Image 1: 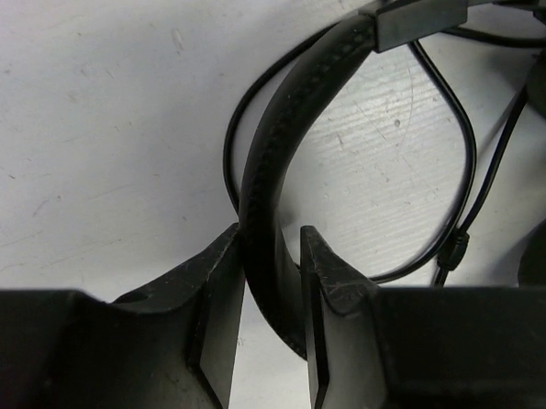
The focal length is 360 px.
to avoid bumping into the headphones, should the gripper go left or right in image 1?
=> Left
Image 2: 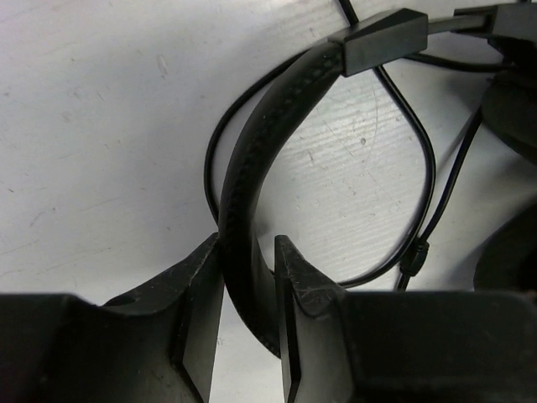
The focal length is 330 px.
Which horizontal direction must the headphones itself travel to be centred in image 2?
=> Left
